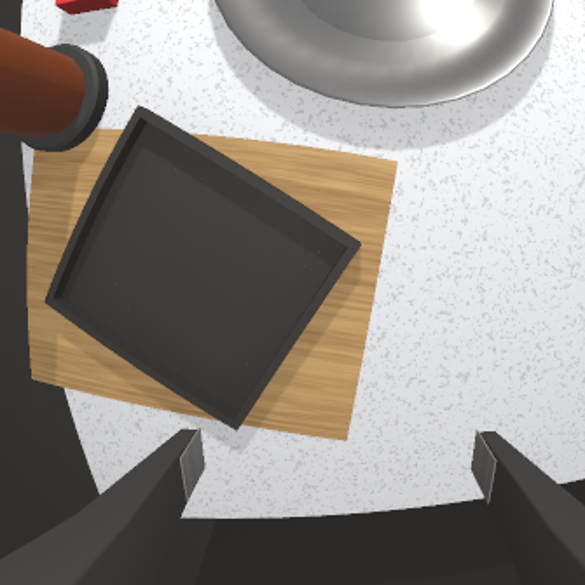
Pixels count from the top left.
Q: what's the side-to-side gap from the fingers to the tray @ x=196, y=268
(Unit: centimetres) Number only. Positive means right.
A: -10.9
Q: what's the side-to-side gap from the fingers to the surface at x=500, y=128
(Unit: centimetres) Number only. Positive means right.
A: +12.3
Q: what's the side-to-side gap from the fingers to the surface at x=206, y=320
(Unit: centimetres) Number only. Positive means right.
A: -10.3
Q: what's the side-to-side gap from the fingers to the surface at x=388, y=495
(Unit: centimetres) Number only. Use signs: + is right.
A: +4.5
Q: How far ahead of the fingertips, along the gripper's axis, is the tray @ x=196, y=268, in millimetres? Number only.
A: 192
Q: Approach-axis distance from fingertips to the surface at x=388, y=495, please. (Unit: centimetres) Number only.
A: 20.7
